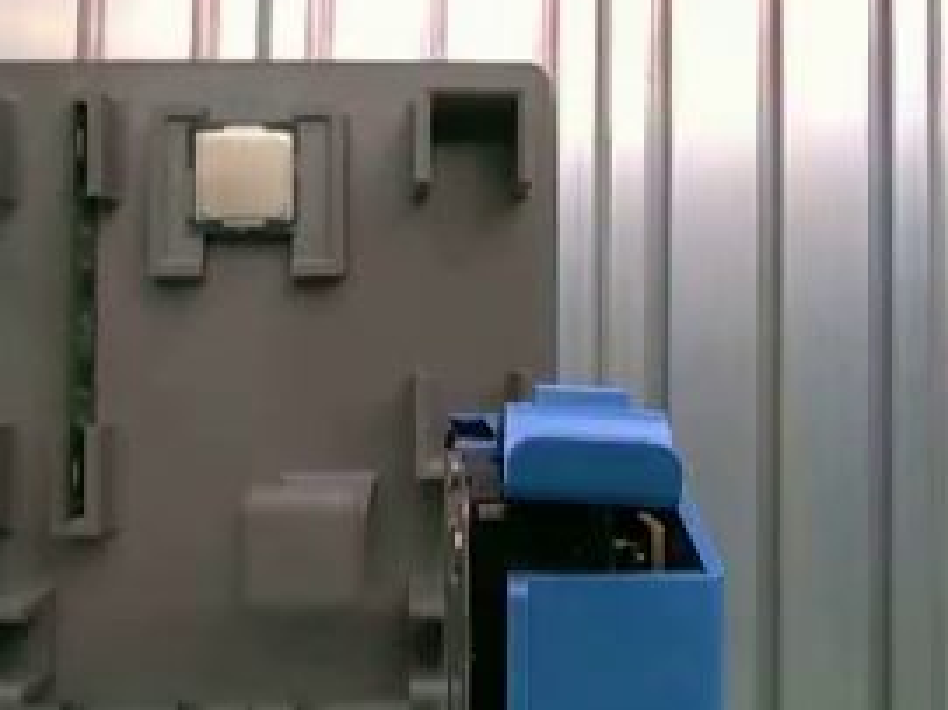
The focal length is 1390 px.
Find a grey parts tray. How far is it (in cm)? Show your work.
Location: (232, 281)
Edges: (248, 68), (248, 697)
Size in the image = 697 - 68 = 629 px
True size: about 21.3 cm
Depth = focal length * true size / size in the image = 1390 * 21.3 / 629 = 47.1 cm
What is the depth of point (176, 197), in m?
0.461
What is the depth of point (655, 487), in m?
0.137
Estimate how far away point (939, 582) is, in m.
0.482
